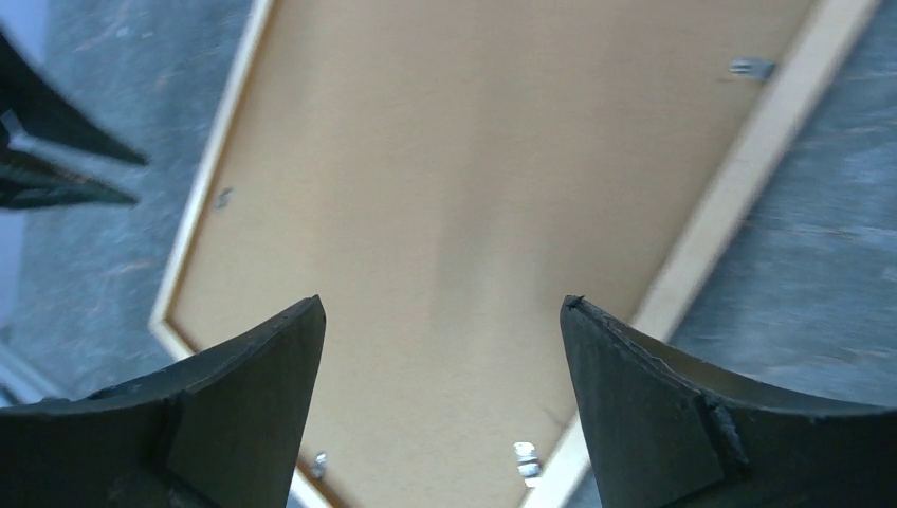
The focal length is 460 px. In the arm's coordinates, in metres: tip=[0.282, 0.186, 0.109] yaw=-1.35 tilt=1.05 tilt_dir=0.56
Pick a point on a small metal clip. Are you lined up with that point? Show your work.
Small metal clip: pixel (752, 68)
Where the gripper would land if lowered vertically: (536, 299)
Error right in the picture ≈ 0.096 m
Error up in the picture ≈ 0.098 m
Picture right, in the arm's axes = (cos(yaw), sin(yaw)) = (cos(-1.35), sin(-1.35)) = (0.219, -0.976)
Picture up, in the arm's axes = (-sin(yaw), cos(yaw)) = (0.976, 0.219)
Move = error right * picture right + error up * picture up = 0.096 * (0.219, -0.976) + 0.098 * (0.976, 0.219) = (0.117, -0.072) m
Goal = tip + move = (0.282, 0.186) + (0.117, -0.072) = (0.399, 0.114) m
Length of the move = sqrt(0.117^2 + (-0.072)^2) = 0.137 m
Lined up (within 0.02 m)? 0.137 >= 0.02, so no
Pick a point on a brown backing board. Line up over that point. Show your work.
Brown backing board: pixel (469, 131)
Where the gripper would land if lowered vertically: (536, 299)
Error right in the picture ≈ -0.037 m
Error up in the picture ≈ 0.093 m
Picture right, in the arm's axes = (cos(yaw), sin(yaw)) = (cos(-1.35), sin(-1.35)) = (0.219, -0.976)
Picture up, in the arm's axes = (-sin(yaw), cos(yaw)) = (0.976, 0.219)
Move = error right * picture right + error up * picture up = -0.037 * (0.219, -0.976) + 0.093 * (0.976, 0.219) = (0.083, 0.056) m
Goal = tip + move = (0.282, 0.186) + (0.083, 0.056) = (0.365, 0.242) m
Length of the move = sqrt(0.083^2 + 0.056^2) = 0.100 m
Lined up before the move (within 0.02 m)? 0.100 >= 0.02, so no
